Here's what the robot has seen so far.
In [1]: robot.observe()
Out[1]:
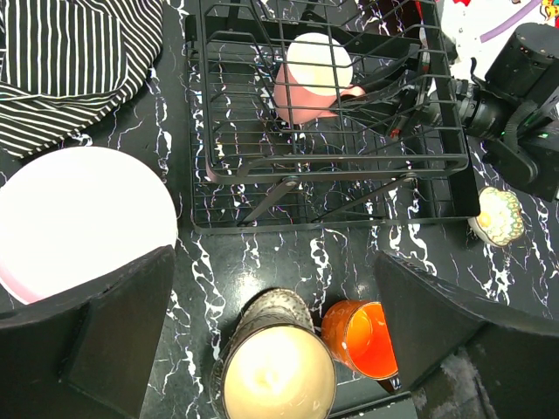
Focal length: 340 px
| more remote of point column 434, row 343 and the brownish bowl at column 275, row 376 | the brownish bowl at column 275, row 376 |
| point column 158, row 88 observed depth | 0.472 m |
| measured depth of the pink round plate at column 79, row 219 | 0.411 m |
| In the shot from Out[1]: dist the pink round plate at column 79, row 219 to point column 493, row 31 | 0.683 m |
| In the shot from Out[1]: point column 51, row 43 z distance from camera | 0.392 m |
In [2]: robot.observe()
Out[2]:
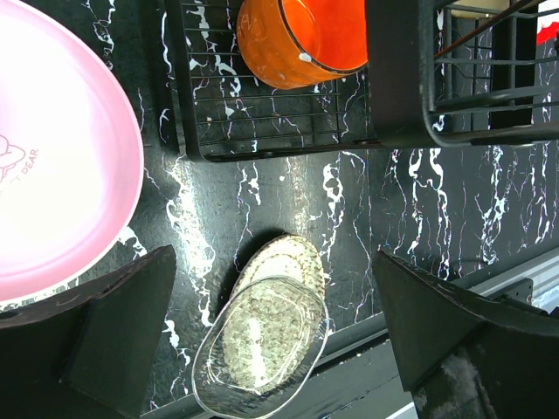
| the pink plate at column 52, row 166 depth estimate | 0.247 m |
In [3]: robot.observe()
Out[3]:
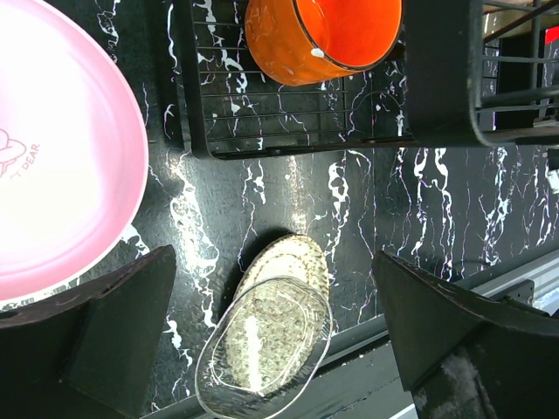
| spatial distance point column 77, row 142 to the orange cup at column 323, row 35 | 0.210 m |
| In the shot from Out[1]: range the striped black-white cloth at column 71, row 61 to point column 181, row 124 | 0.144 m |
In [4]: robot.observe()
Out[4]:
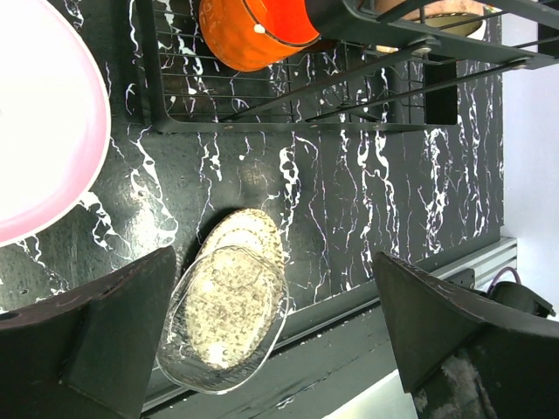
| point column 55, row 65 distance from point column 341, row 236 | 0.357 m |
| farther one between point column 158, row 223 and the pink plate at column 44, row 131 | point column 158, row 223 |
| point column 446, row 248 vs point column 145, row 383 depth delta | 0.501 m |
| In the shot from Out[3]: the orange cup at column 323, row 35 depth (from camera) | 0.282 m |
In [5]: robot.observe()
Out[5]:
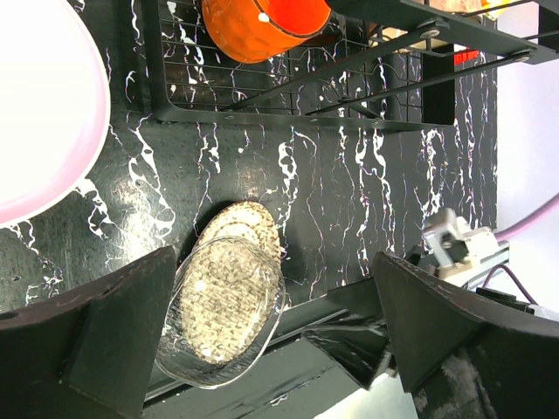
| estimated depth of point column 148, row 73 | 0.292 m |
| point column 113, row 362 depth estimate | 0.091 m |
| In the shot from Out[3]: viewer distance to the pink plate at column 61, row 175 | 0.242 m |
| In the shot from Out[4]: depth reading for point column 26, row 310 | 0.078 m |
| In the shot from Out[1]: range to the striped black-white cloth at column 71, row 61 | 0.400 m |
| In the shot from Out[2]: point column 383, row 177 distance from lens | 0.408 m |
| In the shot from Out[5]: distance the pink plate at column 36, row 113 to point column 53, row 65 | 0.040 m |
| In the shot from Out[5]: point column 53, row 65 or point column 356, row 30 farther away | point column 356, row 30 |
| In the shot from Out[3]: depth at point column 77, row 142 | 0.243 m |
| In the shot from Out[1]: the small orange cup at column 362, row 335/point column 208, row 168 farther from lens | the small orange cup at column 362, row 335 |
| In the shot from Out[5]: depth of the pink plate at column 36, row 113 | 0.256 m |
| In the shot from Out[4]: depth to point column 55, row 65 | 0.259 m |
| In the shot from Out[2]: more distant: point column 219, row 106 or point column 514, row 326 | point column 219, row 106 |
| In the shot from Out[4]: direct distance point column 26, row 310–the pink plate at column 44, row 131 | 0.240 m |
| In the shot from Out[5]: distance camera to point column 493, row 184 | 0.730 m |
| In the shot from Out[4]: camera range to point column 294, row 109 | 0.405 m |
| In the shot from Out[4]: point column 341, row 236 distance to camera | 0.462 m |
